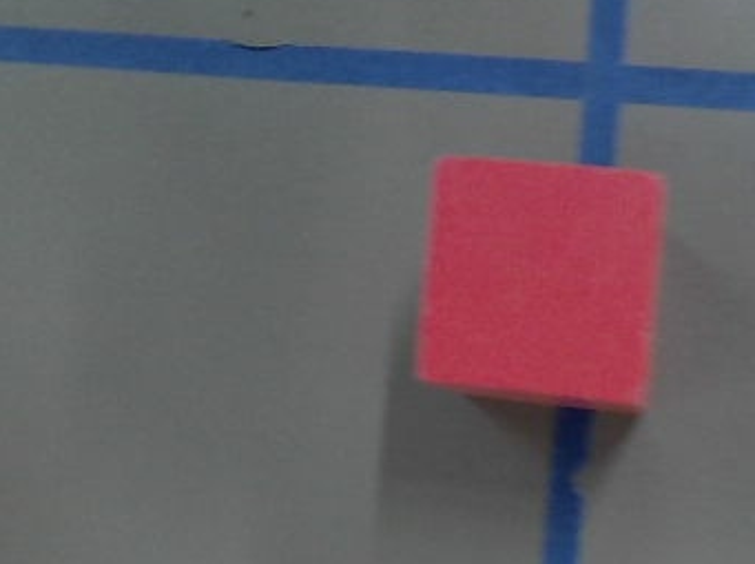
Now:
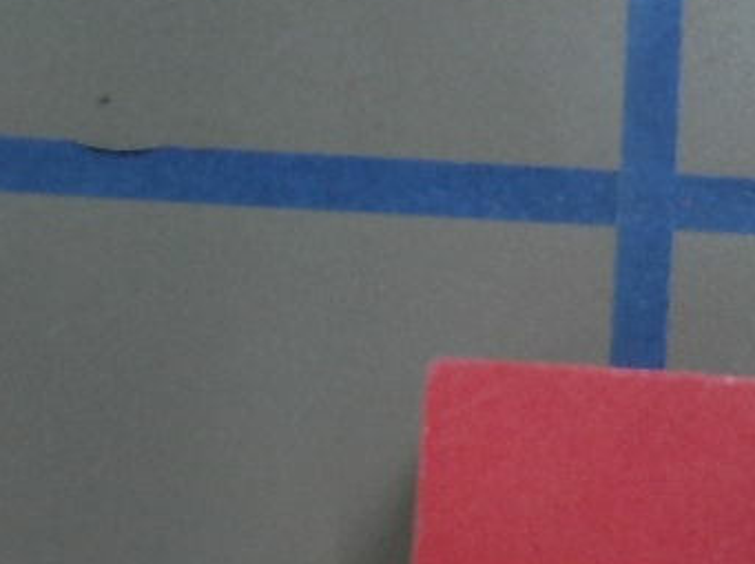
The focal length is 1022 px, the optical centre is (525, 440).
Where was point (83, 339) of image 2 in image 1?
[231, 171]
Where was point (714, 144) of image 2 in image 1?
[650, 45]
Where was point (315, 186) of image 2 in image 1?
[383, 71]
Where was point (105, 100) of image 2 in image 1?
[248, 14]
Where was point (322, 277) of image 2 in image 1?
[386, 132]
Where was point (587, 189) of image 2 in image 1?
[563, 74]
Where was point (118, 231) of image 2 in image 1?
[255, 100]
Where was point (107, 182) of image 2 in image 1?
[249, 68]
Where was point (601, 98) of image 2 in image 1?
[574, 12]
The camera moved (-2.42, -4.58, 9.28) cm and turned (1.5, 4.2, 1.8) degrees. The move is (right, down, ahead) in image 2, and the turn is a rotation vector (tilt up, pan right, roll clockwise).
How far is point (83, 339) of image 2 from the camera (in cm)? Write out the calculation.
Same point in image 1: (231, 171)
Lens distortion: small
Without the rotation = (231, 171) rotated by (-1.5, -4.2, -1.8) degrees = (142, 204)
Parallax in y = 204 - 339 = -135 px
Pixels from centre = 204 - 440 = -236 px
Depth = (focal length * move down - pixels from centre * move ahead) / parallax = (1022 * (-4.58) - (-236) * 9.28) / (-135) = (-4680.76 - (-2190.08)) / (-135) = -2490.68 / (-135) = 18.4 cm
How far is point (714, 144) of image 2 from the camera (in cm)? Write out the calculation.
Same point in image 1: (650, 45)
Lens distortion: small
Without the rotation = (650, 45) rotated by (-1.5, -4.2, -1.8) degrees = (562, 75)
Parallax in x = 562 - 714 = -152 px
Pixels from centre = 562 - 525 = 37 px
Depth = (focal length * move right - pixels from centre * move ahead) / parallax = (1022 * (-2.42) - 37 * 9.28) / (-152) = (-2473.24 - 343.36) / (-152) = -2816.6 / (-152) = 18.5 cm
